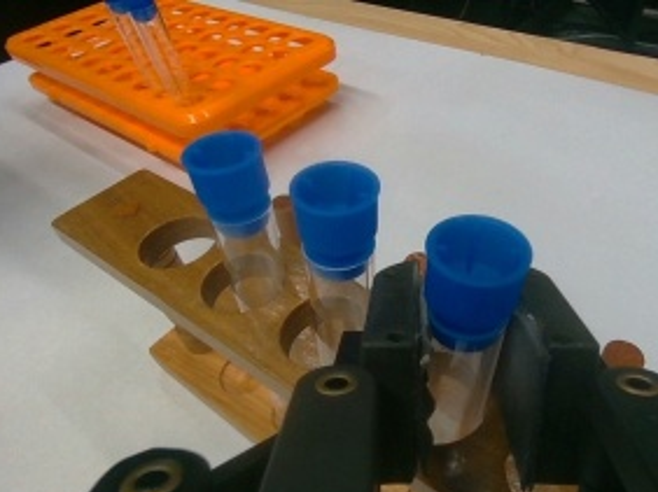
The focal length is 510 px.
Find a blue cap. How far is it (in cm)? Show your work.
Pixel: (334, 187)
Edges: (334, 162), (334, 278)
Apparent span = 278 − 162 = 116 px
True span ≈ 1.9 cm
Depth = focal length × true span ÷ apparent span = 510 × 1.9 ÷ 116 = 8.4 cm
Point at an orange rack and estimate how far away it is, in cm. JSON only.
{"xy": [253, 59], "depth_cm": 32.5}
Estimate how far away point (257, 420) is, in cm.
18.4
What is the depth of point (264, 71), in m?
0.310
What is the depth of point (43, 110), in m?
0.404
